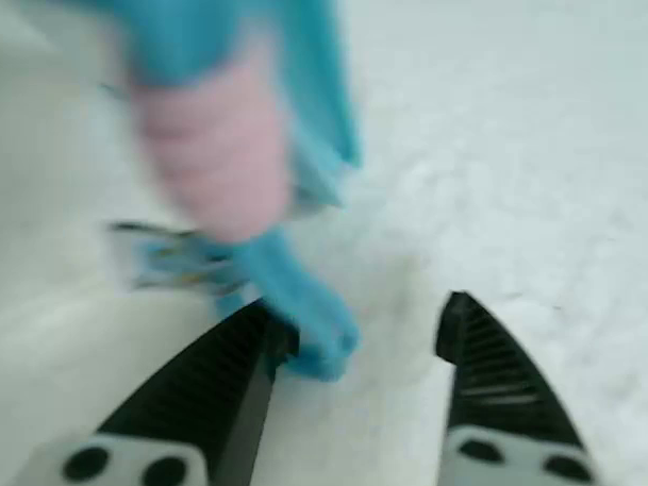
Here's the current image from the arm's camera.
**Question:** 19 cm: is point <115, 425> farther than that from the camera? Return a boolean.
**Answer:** False

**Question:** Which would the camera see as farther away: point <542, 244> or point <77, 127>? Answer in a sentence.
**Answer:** Of point <542, 244> and point <77, 127>, the one farther from the camera is point <77, 127>.

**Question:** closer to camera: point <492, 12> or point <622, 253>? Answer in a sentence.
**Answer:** Of point <622, 253> and point <492, 12>, the one nearer the lens is point <622, 253>.

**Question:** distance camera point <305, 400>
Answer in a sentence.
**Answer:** Looking through the camera, point <305, 400> is about 15.3 cm away.

